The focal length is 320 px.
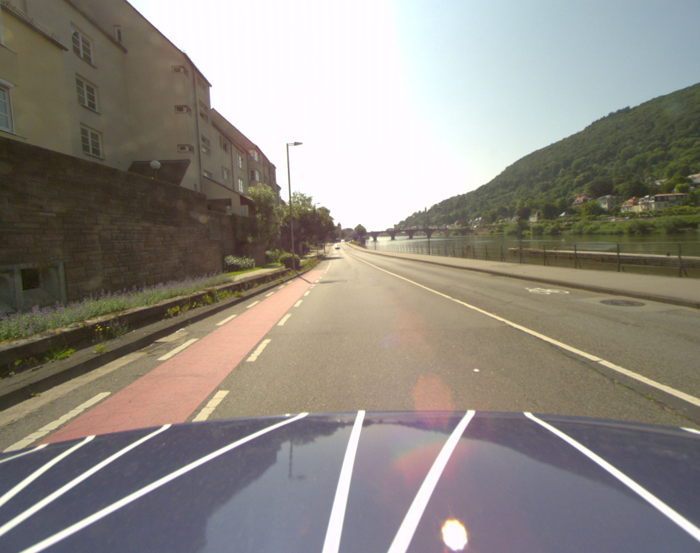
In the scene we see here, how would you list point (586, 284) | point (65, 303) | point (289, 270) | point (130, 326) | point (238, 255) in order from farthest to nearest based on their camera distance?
point (238, 255) → point (289, 270) → point (586, 284) → point (65, 303) → point (130, 326)

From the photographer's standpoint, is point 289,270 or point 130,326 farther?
point 289,270

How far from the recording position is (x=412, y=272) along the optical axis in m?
18.4

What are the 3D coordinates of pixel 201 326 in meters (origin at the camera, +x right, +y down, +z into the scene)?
(-3.18, 1.06, 7.23)

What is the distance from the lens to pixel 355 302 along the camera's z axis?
9.61 m

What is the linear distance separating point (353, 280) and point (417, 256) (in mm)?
19203

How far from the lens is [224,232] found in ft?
70.1

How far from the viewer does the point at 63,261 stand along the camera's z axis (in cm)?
865

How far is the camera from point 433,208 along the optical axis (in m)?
36.4

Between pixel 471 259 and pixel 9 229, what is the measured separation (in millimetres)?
23392

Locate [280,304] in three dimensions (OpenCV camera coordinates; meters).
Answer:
(-2.02, 0.80, 9.75)

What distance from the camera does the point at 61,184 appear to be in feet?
27.9

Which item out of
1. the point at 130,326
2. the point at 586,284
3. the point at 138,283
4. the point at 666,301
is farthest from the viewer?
the point at 138,283

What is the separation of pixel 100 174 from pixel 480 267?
1712 centimetres

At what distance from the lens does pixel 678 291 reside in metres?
8.04

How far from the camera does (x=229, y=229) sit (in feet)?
73.9

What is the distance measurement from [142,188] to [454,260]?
1971 centimetres

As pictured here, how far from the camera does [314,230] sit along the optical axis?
4710cm

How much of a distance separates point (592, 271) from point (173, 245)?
1692 centimetres

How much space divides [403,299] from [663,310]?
6.09 meters

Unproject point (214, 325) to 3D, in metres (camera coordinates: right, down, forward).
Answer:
(-2.95, 1.05, 7.35)

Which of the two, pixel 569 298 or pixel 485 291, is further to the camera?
pixel 485 291

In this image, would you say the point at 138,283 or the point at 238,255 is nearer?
the point at 138,283
